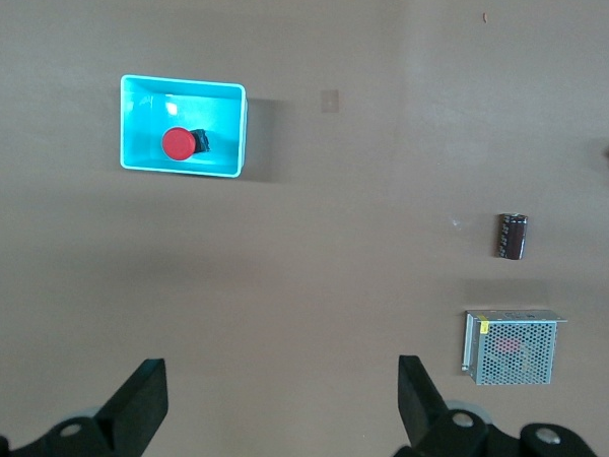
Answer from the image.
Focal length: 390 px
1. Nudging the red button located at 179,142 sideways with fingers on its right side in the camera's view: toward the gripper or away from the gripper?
away from the gripper
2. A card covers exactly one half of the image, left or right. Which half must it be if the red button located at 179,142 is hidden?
left
